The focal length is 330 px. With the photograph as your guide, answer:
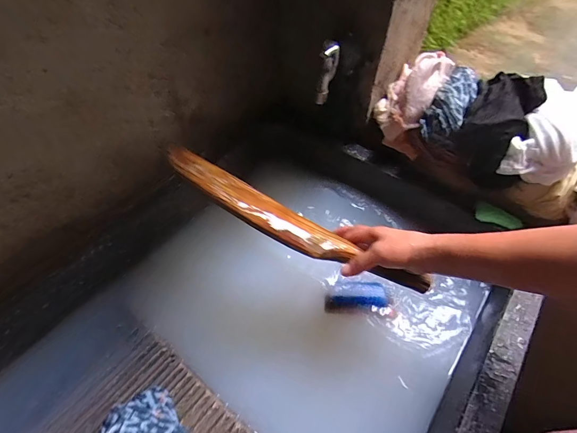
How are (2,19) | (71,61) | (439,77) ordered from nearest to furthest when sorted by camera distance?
(2,19) → (71,61) → (439,77)

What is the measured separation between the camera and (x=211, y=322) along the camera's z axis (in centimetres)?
50.8

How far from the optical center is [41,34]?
1.110ft

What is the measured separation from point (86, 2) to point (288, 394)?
54.4 cm

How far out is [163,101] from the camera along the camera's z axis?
50.0cm

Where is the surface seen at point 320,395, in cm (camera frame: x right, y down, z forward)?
(4.6, 25.6, 47.1)

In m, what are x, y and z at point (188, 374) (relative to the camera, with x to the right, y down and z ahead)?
(-0.140, 0.220, 0.458)

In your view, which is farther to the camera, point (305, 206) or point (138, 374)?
point (305, 206)

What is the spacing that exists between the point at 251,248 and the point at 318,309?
147 mm

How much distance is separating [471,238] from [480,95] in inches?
12.07

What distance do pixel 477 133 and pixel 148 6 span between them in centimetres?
49.1

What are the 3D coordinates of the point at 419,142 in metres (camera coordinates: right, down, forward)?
(0.235, -0.133, 0.592)

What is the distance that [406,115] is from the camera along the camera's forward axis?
563 millimetres

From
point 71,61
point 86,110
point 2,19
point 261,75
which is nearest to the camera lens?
point 2,19

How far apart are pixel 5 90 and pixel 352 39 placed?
46.6 cm

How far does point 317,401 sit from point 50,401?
0.37 m

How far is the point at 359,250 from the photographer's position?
1.417ft

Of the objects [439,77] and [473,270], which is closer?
[473,270]

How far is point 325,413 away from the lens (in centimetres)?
45.7

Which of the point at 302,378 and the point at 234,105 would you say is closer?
the point at 302,378

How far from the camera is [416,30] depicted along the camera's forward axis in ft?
1.99

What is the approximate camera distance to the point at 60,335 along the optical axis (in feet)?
1.68

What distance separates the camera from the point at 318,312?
53.0 centimetres
